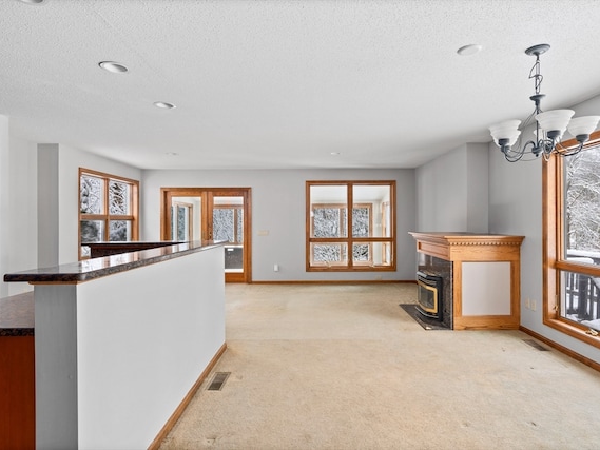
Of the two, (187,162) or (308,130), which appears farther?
(187,162)

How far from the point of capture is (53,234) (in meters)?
4.87

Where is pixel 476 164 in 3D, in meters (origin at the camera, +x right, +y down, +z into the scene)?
(2.39, -0.82, 4.64)

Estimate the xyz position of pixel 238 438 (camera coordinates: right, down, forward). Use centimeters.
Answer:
(-35, 124, 204)

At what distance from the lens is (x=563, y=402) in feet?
7.66

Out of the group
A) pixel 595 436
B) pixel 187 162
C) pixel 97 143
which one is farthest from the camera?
pixel 187 162

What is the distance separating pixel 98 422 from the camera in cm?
143

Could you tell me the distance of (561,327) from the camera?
325cm

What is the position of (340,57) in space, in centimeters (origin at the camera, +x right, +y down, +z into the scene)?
(26, -107, 221)

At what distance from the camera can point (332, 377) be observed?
278 cm

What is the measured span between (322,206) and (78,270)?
594 cm

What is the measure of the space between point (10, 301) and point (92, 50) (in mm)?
1509

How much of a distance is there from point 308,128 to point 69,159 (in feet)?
11.5

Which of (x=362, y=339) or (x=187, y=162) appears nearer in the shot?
(x=362, y=339)

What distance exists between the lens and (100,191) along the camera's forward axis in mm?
5984

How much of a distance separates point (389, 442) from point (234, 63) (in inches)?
98.6

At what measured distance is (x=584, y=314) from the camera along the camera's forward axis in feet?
10.4

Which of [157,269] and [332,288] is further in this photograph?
[332,288]

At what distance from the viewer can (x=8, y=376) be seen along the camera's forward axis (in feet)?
4.63

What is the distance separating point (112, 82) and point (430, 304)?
13.0 feet

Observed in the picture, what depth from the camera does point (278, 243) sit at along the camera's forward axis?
7.06 metres

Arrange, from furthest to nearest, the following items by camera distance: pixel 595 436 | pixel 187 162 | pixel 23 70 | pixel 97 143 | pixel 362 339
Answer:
1. pixel 187 162
2. pixel 97 143
3. pixel 362 339
4. pixel 23 70
5. pixel 595 436

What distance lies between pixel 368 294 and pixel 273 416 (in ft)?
12.7
